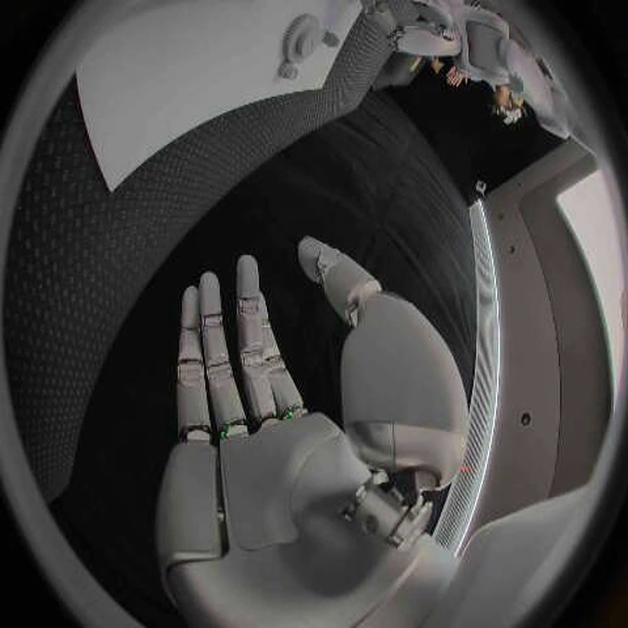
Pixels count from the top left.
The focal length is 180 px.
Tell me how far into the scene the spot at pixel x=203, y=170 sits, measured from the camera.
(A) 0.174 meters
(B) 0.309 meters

A

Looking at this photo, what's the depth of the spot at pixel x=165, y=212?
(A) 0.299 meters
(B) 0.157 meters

B

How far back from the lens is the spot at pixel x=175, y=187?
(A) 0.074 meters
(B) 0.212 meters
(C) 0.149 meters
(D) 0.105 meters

C

